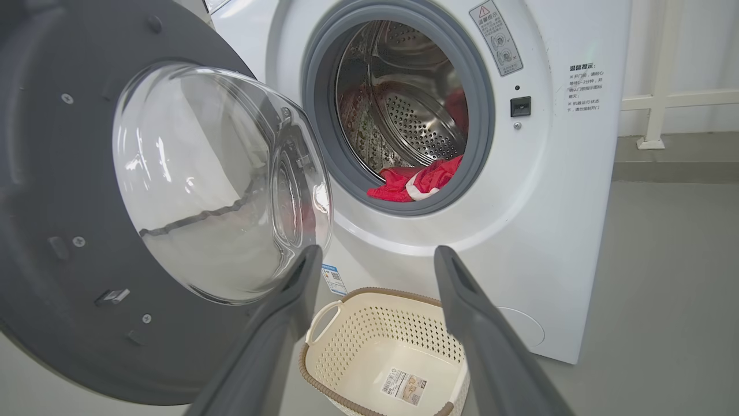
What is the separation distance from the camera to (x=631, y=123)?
771mm

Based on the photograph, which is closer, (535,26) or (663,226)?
(535,26)

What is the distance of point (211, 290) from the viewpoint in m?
0.247

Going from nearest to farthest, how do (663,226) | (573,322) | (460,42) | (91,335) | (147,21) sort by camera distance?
(91,335) → (147,21) → (460,42) → (573,322) → (663,226)

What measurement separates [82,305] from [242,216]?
13.6 cm

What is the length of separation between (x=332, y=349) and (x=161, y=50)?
51.7 centimetres

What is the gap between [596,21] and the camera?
8.90 inches

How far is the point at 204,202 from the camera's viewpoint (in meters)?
0.243

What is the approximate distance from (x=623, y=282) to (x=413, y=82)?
599 millimetres

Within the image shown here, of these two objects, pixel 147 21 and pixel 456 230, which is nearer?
pixel 147 21

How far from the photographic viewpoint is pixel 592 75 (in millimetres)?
246

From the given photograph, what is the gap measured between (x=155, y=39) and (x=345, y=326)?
1.723 ft

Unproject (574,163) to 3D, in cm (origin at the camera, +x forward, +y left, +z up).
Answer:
(29.0, -21.5, 4.6)

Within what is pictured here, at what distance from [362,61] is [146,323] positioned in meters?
0.570

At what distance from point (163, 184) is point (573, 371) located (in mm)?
611

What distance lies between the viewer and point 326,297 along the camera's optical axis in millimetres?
752

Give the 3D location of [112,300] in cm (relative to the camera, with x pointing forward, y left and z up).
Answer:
(17.7, 17.0, -6.1)

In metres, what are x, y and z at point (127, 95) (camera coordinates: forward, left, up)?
(0.202, 0.183, 0.085)

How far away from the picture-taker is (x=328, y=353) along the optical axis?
1.714ft

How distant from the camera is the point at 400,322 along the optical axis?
0.568 m

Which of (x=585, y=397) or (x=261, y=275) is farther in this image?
(x=585, y=397)

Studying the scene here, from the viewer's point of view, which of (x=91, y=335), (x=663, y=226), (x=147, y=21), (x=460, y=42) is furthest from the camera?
(x=663, y=226)

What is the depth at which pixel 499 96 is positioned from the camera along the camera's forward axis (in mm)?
314
